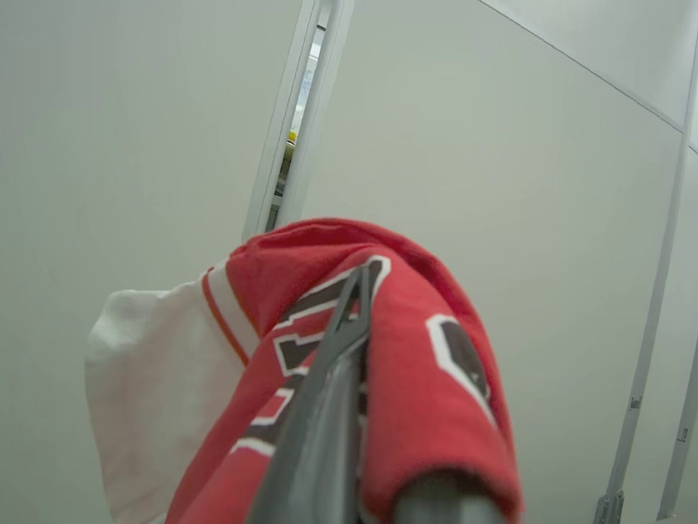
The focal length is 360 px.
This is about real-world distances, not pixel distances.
The distance of the point at (518, 175) from the point at (349, 190) is about 14 inches.
Looking at the point at (261, 86) and the point at (590, 265), the camera sits closer to the point at (261, 86).
The point at (665, 207) is at a depth of 35 inches.
The z-distance from the camera to the point at (349, 190) is 23 inches.
Seen from the camera, the point at (595, 253) lies further off than the point at (518, 175) by about 4 inches.
The camera sees the point at (379, 28) at a depth of 22 inches.
A string stretched from the point at (595, 253) to the point at (261, 86) would measure 31 inches.
